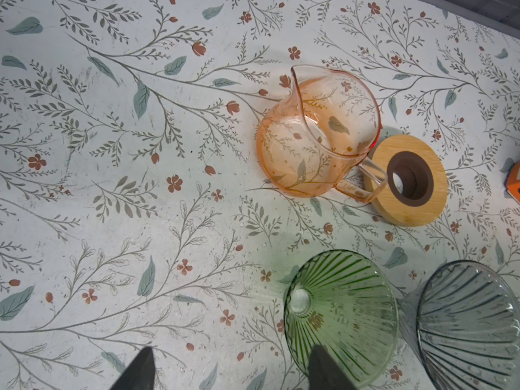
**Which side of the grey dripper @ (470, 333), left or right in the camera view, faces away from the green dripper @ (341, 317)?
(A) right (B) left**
(A)

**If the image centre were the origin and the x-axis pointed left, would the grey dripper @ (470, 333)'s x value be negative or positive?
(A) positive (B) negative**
(B)

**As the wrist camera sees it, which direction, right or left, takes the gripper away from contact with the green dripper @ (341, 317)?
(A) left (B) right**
(A)

